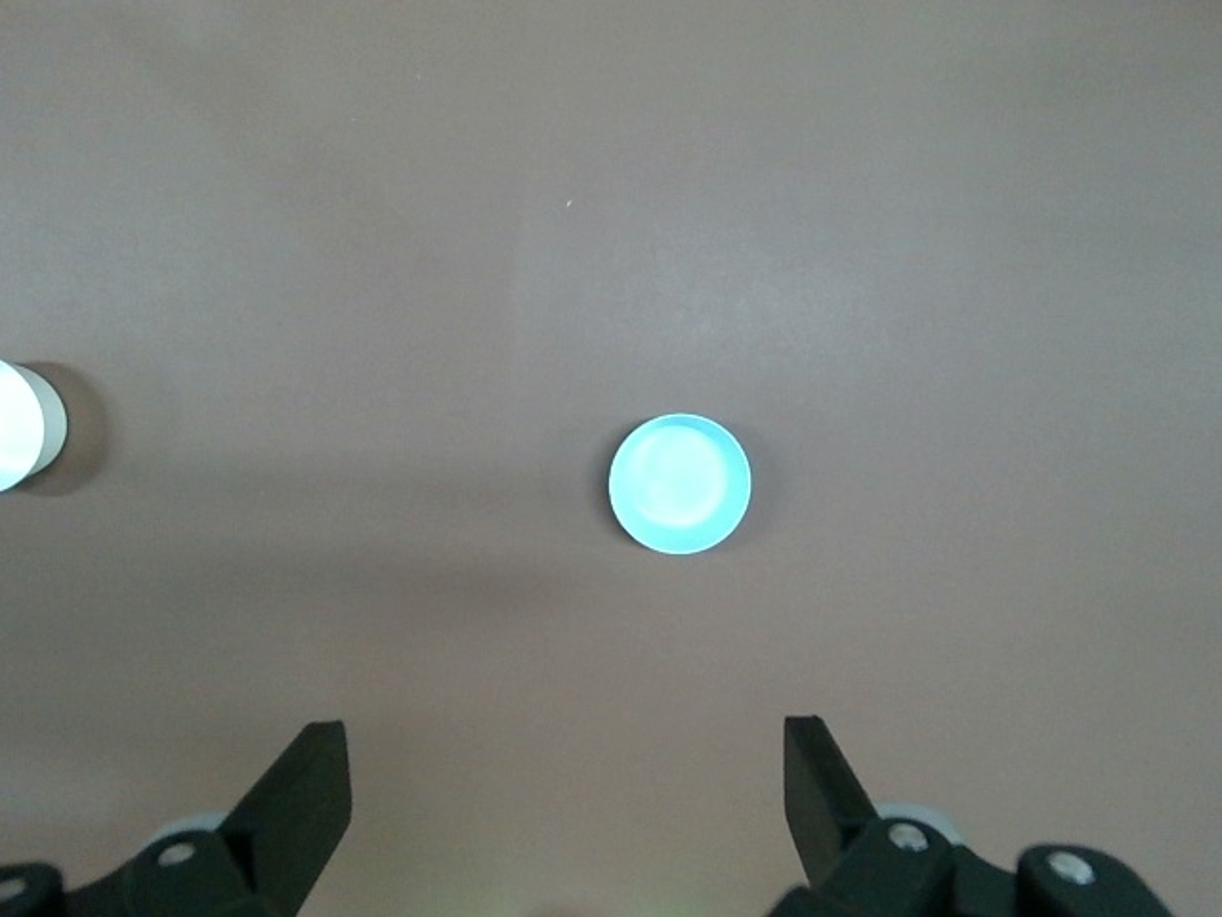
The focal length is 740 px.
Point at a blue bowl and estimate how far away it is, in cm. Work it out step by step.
Location: (680, 469)
Edges: (610, 484), (751, 484)
Size in pixels = 751 − 610 = 141 px
Physical size ≈ 12.3 cm
Depth = focal length × physical size ÷ size in pixels = 740 × 12.3 ÷ 141 = 64.6 cm
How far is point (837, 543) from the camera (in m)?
0.68
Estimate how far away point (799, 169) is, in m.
0.64
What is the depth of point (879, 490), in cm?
67.3
